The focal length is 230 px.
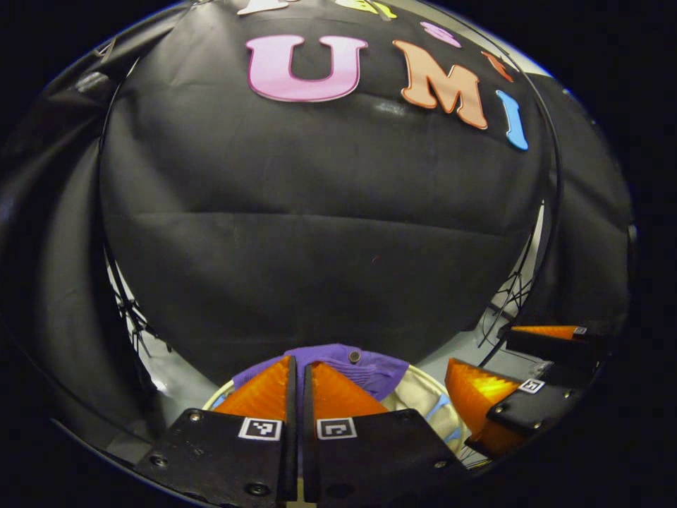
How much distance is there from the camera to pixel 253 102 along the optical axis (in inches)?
13.62

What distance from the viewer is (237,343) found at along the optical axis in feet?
1.756

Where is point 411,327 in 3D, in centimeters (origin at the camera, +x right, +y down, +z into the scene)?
(24.8, 26.9, 68.0)

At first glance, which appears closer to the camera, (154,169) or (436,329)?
(154,169)

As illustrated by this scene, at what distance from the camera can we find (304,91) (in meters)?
0.366

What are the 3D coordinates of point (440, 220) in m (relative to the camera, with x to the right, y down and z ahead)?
(0.274, -0.099, 0.552)

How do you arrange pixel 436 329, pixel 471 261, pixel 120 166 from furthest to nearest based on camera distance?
1. pixel 436 329
2. pixel 471 261
3. pixel 120 166

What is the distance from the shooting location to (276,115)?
0.373 metres

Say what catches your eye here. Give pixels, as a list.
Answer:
- purple garment (373, 370)
- hamper (415, 402)

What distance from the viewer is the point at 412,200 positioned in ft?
1.684

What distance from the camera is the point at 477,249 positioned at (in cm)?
59.9

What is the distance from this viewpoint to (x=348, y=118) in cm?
41.2

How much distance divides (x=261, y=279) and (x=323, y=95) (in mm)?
499

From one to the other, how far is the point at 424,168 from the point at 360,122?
0.195 meters

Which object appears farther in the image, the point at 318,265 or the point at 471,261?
the point at 471,261

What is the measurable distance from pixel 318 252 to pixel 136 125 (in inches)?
21.98

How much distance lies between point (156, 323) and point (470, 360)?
1.384 meters

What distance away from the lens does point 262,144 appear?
389mm
